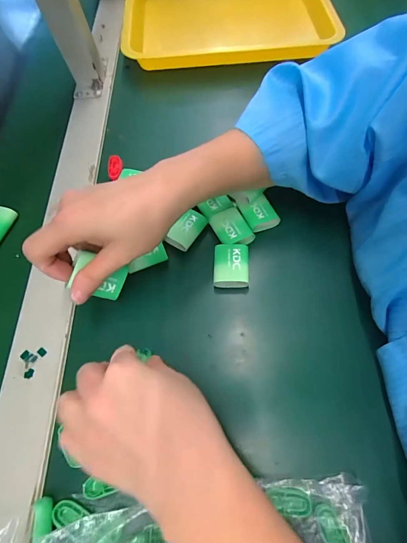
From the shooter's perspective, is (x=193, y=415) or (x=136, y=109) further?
(x=136, y=109)

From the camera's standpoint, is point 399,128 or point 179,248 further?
point 179,248

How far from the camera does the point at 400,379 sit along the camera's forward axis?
0.235m

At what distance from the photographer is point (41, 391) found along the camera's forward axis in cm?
28.5

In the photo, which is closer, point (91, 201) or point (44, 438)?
point (91, 201)

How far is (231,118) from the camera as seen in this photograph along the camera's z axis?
1.444 ft

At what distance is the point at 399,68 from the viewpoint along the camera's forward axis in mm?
214

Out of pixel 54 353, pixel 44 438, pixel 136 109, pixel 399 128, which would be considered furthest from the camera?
pixel 136 109

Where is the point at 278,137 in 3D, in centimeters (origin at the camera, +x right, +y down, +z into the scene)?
(6.8, -11.8, 26.3)

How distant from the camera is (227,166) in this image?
255 millimetres

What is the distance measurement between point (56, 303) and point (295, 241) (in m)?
0.251

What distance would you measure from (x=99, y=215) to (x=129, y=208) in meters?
0.021

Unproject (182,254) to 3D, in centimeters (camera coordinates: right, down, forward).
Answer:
(-2.0, -1.9, 32.8)

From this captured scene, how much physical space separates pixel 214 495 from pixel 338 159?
26.0 cm

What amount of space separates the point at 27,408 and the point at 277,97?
35.1 cm

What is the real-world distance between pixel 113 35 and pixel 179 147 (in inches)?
11.54

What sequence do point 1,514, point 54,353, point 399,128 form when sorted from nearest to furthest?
1. point 399,128
2. point 1,514
3. point 54,353

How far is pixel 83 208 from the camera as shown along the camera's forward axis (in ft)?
0.733

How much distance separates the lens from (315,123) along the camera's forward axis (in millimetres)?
255

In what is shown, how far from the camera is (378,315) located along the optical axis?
0.843ft

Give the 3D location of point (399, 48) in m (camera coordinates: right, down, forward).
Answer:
(0.151, -0.170, 0.219)

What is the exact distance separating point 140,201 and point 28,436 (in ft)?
0.693

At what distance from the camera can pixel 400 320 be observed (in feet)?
0.798
